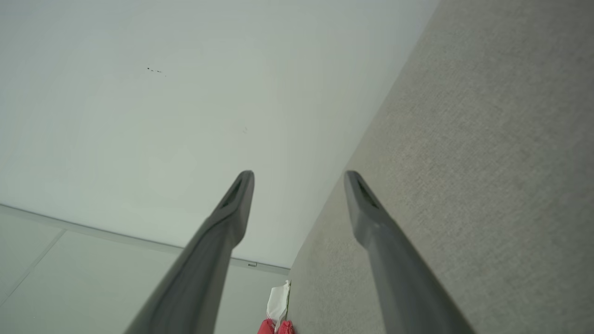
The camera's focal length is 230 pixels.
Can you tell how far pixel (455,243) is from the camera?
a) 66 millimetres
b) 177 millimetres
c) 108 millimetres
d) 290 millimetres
b

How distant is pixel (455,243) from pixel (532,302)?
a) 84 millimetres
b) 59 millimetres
b

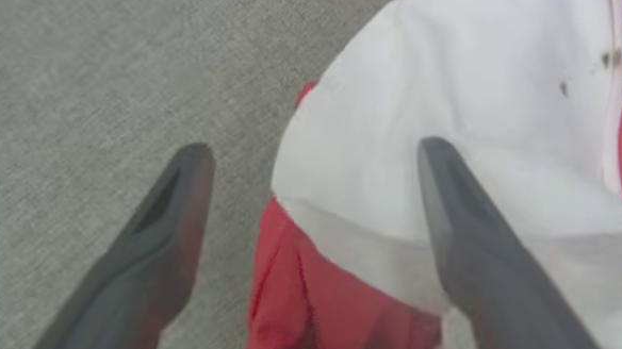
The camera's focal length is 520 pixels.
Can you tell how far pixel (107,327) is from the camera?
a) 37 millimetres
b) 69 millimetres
b

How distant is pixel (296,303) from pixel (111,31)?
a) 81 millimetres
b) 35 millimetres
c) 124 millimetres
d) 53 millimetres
c

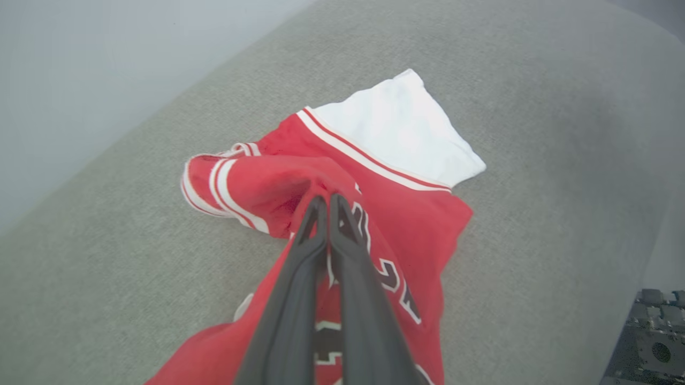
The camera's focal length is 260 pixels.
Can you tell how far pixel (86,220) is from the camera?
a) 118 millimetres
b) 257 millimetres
b

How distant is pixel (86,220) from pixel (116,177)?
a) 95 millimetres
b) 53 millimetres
b

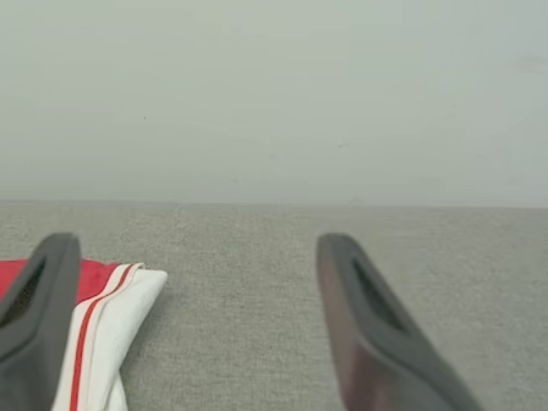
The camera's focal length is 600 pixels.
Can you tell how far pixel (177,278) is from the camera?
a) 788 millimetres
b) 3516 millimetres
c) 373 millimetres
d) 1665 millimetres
c

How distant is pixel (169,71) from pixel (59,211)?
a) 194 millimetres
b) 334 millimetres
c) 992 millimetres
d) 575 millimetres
a

